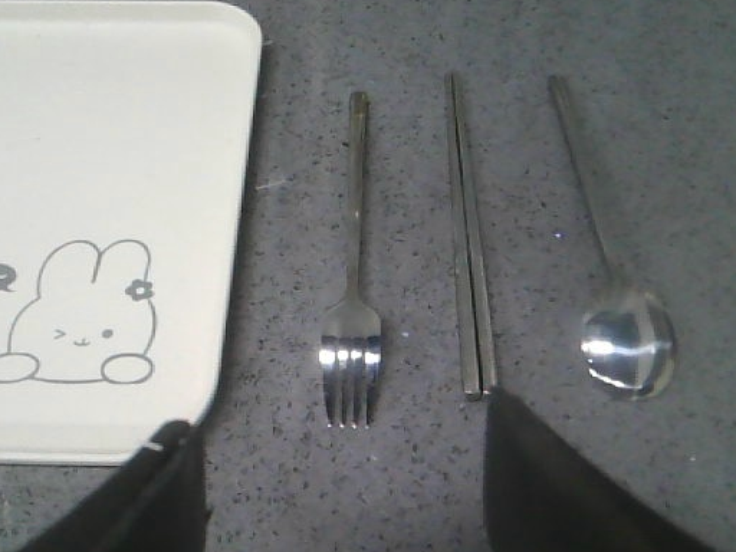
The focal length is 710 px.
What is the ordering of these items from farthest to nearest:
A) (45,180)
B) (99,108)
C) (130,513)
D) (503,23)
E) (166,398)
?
(503,23), (99,108), (45,180), (166,398), (130,513)

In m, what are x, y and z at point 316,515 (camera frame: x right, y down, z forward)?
(-0.018, 0.085, 0.253)

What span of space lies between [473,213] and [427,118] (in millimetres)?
67

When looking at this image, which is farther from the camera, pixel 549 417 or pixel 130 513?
pixel 549 417

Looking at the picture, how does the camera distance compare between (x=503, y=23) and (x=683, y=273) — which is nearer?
(x=683, y=273)

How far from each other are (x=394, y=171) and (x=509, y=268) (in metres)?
0.075

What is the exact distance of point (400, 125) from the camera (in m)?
0.363

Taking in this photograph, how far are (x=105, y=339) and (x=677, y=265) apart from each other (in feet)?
0.806

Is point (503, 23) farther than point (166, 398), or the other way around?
point (503, 23)

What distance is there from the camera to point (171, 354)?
28.5 cm

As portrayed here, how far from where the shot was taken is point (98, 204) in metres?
0.328

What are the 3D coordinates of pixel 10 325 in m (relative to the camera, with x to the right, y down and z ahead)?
(-0.149, 0.021, 0.292)

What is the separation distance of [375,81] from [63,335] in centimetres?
20.5

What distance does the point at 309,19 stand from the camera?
16.16 inches

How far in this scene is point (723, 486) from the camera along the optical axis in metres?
0.262

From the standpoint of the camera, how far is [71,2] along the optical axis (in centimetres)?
39.5

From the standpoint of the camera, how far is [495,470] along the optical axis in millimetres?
111

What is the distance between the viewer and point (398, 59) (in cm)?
39.1

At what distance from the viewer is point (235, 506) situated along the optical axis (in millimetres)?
254

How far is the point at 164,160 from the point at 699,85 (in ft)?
0.913

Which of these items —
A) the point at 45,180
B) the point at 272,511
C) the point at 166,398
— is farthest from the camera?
the point at 45,180

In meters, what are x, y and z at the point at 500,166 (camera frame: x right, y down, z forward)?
(0.064, -0.053, 0.347)

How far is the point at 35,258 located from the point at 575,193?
0.249m
